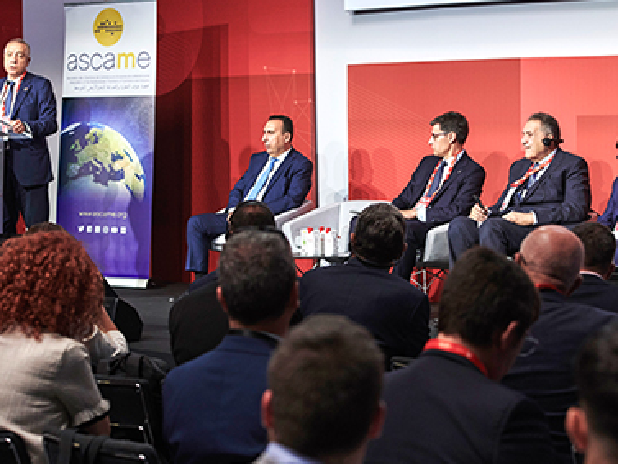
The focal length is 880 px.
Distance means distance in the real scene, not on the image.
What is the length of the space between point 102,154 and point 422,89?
8.93 ft

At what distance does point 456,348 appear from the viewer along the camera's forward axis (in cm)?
171

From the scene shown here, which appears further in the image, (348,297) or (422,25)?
(422,25)

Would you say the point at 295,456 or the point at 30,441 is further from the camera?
the point at 30,441

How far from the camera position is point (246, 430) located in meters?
1.82

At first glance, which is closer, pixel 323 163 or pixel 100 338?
pixel 100 338

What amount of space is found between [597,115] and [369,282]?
13.1 feet

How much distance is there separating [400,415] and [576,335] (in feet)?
2.45

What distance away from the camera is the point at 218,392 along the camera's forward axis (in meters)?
1.85

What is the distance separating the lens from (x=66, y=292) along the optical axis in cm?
230

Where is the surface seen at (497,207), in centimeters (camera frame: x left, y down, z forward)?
(-131, -17, 612)

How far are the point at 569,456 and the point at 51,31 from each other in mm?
7339

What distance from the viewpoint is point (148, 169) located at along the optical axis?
7318 mm

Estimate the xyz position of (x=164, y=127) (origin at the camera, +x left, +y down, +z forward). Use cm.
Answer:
(128, -94, 790)

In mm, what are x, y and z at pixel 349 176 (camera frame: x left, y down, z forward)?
(-333, -453, 7165)

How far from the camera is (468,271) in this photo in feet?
5.88

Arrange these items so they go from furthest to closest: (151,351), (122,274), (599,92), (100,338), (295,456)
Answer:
(122,274)
(599,92)
(151,351)
(100,338)
(295,456)

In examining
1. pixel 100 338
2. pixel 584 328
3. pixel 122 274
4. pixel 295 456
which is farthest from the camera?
pixel 122 274

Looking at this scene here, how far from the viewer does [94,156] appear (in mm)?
7502

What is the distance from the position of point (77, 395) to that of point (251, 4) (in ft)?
18.7

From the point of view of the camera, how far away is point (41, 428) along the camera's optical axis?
2.23 metres

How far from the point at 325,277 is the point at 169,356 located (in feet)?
7.02

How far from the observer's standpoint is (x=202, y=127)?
7744mm
